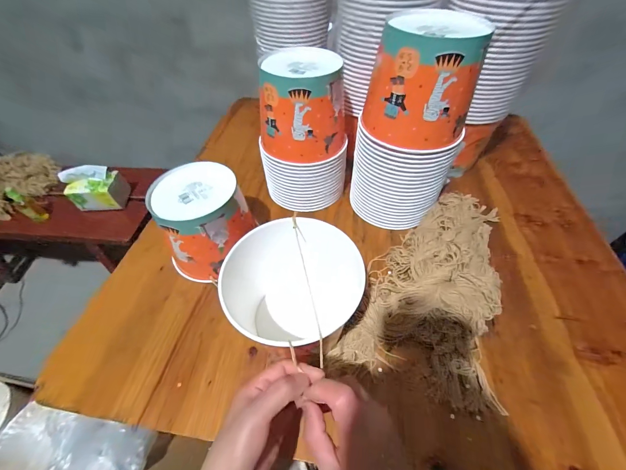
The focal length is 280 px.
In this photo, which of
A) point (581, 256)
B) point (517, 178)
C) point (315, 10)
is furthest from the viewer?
point (517, 178)

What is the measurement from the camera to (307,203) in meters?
0.547

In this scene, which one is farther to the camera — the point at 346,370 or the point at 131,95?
the point at 131,95

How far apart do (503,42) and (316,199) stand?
38.4 cm

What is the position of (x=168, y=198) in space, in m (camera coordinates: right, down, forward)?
(-0.217, -0.055, 0.414)

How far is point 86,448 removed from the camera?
0.506m

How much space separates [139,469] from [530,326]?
0.695m

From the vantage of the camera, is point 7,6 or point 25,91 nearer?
point 7,6

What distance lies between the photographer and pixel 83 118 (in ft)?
3.383

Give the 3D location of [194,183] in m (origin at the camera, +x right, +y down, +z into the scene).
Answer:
(-0.188, -0.082, 0.437)

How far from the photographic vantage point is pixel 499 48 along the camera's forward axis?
1.414 feet

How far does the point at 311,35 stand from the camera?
58.3 centimetres

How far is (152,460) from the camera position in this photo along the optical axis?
0.510 metres

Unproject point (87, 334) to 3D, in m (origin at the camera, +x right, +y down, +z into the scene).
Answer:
(-0.337, 0.148, 0.413)

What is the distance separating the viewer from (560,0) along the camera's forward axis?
1.208 ft

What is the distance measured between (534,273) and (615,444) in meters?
0.224

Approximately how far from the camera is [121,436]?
19.81 inches

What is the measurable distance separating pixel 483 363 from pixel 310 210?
373 mm

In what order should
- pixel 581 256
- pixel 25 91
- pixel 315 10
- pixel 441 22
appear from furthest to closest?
pixel 25 91, pixel 315 10, pixel 581 256, pixel 441 22

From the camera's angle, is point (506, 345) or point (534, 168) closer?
point (506, 345)

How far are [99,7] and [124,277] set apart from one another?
83.7 centimetres

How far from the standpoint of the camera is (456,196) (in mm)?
539

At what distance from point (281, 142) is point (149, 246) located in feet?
0.977
